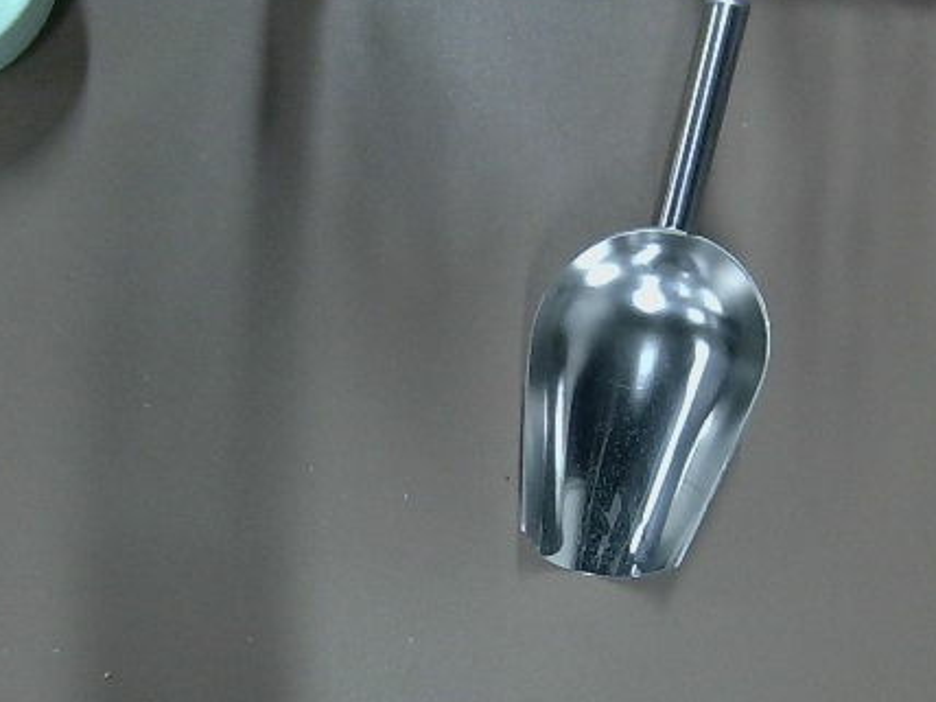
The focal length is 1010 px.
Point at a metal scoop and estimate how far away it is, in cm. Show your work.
Location: (648, 340)
Edge pixels: (581, 254), (765, 328)
Span in pixels = √((765 - 581)² + (328 - 254)²) = 198 px
Real span ≈ 8.2 cm
Distance = focal length · real span / span in pixels = 1010 · 8.2 / 198 = 41.8 cm
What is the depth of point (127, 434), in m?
0.45
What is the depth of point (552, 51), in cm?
45.7
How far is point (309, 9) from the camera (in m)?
0.46
